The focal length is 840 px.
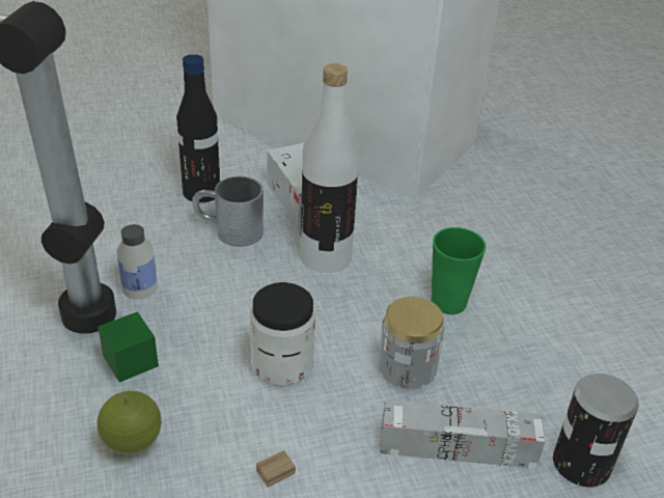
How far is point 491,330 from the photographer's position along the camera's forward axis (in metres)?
1.130

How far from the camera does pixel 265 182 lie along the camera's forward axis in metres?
1.374

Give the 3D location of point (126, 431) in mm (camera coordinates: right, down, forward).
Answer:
(-222, 196, 909)

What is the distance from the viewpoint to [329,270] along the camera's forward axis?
3.946 feet

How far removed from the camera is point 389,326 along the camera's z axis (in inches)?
39.33

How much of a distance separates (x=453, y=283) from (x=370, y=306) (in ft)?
0.400

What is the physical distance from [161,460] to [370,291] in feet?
1.257

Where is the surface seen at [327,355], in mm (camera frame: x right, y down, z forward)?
(-6, 136, 1081)

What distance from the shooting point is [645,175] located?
1438 mm

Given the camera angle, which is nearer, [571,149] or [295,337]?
[295,337]

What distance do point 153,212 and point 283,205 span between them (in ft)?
0.660

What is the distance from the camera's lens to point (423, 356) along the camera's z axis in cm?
100.2

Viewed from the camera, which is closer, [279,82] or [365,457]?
[365,457]

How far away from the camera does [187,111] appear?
123.0 cm

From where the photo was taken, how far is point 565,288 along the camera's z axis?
1202 millimetres

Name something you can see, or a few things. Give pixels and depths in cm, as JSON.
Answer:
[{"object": "jar", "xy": [282, 333], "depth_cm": 98.0}, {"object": "block", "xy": [129, 347], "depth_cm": 100.6}, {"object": "box", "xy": [462, 434], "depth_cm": 93.1}]

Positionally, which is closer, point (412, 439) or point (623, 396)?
point (623, 396)

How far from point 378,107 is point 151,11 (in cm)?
78.9
